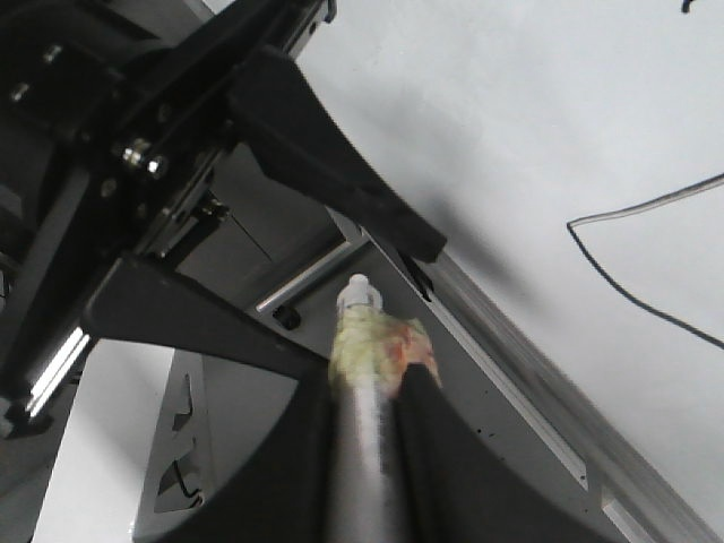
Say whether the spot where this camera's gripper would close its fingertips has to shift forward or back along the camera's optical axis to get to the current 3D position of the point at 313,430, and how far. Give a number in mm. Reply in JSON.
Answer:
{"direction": "back", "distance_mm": 30}

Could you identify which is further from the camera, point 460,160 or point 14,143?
point 460,160

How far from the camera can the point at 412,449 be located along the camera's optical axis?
86mm

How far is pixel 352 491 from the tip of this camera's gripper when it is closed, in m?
0.037

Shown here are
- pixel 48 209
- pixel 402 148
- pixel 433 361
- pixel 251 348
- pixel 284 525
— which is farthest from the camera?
pixel 402 148

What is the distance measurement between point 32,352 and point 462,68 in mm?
213

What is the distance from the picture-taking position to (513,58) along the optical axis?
0.238 m

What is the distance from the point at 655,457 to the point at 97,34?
0.244 metres

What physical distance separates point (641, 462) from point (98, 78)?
0.238 m

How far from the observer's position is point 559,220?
9.35 inches

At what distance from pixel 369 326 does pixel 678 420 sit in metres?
0.155

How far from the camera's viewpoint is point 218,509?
0.068 metres

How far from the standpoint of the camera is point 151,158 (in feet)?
0.515

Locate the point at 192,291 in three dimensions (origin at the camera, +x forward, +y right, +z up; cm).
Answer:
(17.1, -5.4, -1.0)

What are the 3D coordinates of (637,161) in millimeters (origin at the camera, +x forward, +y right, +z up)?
(201, 97, 35)

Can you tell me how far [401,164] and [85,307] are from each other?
0.213 metres

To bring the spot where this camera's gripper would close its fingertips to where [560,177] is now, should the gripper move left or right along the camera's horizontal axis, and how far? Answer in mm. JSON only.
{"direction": "right", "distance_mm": 80}

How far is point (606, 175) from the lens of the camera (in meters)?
0.213

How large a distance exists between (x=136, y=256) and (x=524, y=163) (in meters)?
0.166

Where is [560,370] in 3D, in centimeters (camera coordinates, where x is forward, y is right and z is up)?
(25.7, 8.9, -5.1)

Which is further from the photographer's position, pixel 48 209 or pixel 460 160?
pixel 460 160

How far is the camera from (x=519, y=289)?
26.9 centimetres

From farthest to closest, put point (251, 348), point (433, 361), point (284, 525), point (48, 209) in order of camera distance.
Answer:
point (251, 348) → point (48, 209) → point (433, 361) → point (284, 525)

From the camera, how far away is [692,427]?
0.210m

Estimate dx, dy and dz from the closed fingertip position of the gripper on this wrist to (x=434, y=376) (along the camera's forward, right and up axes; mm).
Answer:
(4, 14, 6)

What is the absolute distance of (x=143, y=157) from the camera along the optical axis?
154 mm
